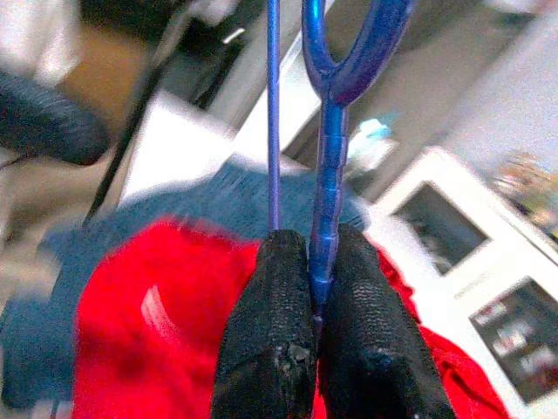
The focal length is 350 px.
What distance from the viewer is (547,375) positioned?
3.020 feet

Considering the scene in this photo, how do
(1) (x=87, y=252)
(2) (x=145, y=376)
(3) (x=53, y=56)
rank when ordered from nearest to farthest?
(2) (x=145, y=376), (1) (x=87, y=252), (3) (x=53, y=56)

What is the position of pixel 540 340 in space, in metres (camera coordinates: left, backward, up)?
(-0.692, -0.926, -0.357)

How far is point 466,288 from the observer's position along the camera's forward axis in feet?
3.195

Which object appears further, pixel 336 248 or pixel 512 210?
pixel 512 210

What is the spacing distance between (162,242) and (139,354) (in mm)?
83

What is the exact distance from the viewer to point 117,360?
202mm

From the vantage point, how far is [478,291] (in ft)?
3.142

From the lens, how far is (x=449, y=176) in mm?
994

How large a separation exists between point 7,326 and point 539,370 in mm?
1176

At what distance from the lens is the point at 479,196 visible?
95.1 cm

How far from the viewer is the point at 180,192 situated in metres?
0.398

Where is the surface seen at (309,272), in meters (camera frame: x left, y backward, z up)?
(-0.006, -0.074, -0.014)

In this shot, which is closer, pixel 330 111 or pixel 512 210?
pixel 330 111

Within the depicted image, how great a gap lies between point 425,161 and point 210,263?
3.086 feet

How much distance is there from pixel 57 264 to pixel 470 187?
98.6 centimetres

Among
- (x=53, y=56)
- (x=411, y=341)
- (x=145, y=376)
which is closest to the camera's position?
(x=411, y=341)

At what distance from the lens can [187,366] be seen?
0.208 meters

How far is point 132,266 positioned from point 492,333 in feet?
3.567

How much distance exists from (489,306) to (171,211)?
3.108 ft

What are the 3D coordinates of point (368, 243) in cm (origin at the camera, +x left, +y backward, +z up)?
(-2.1, -8.4, -0.9)

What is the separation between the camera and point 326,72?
69 mm

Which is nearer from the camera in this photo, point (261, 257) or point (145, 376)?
point (261, 257)
